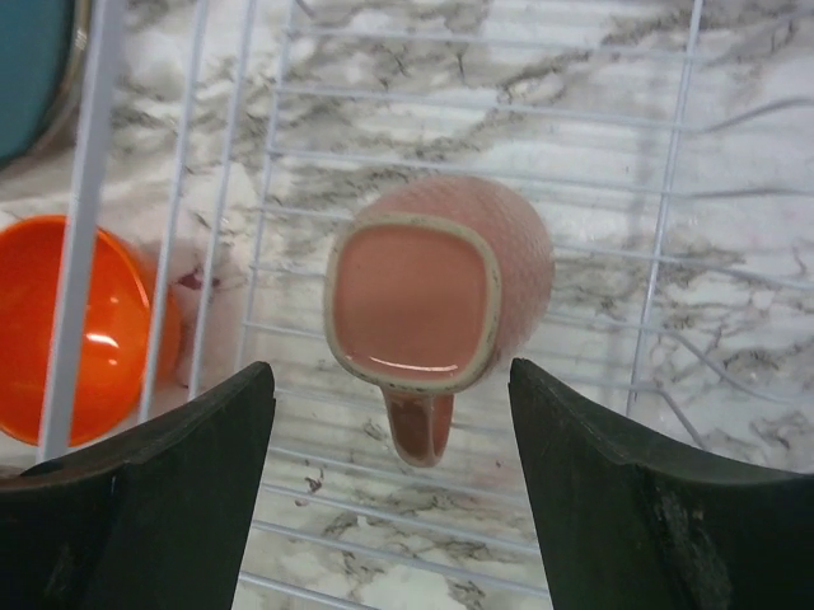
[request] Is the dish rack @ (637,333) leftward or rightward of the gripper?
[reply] Easy: right.
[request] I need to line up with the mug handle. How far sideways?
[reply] It comes to 0.9 cm right.
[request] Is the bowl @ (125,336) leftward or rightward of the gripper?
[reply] Should be left.
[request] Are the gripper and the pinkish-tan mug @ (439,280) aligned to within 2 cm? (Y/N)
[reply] N
